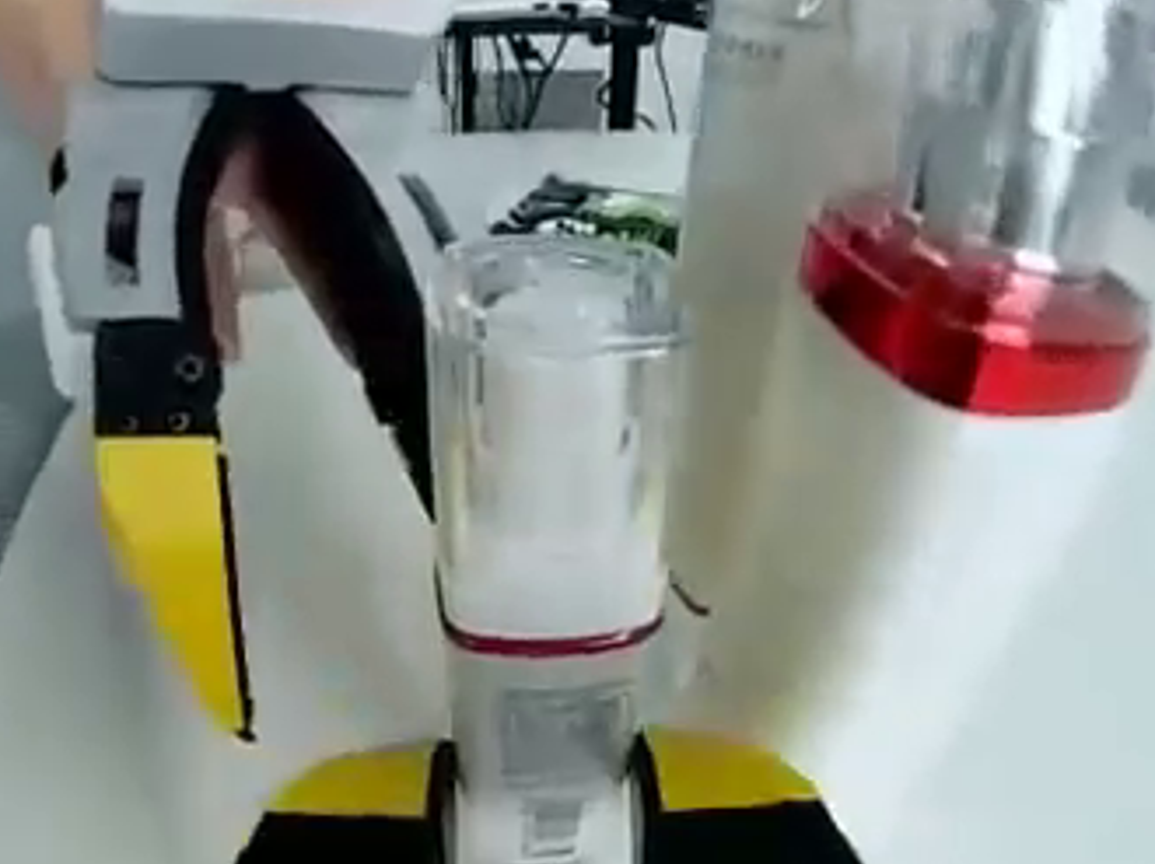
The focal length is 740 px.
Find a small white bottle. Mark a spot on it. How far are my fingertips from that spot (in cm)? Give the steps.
Where the fingertips would meet: at (609, 716), depth ≈ 12.8 cm
Small white bottle: at (551, 327), depth ≈ 7.2 cm
Forward = object depth - fingertip depth = 7.2 - 12.8 = -5.6 cm
Right of the fingertips ≈ -1.1 cm
Down from the fingertips ≈ -6.4 cm
Distance = sqrt(forward^2 + right^2 + down^2) = sqrt((-5.6)^2 + (-1.1)^2 + (-6.4)^2) = 8.6 cm
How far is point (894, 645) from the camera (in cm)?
7.9
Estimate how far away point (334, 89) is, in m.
0.153
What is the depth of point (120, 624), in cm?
17.8
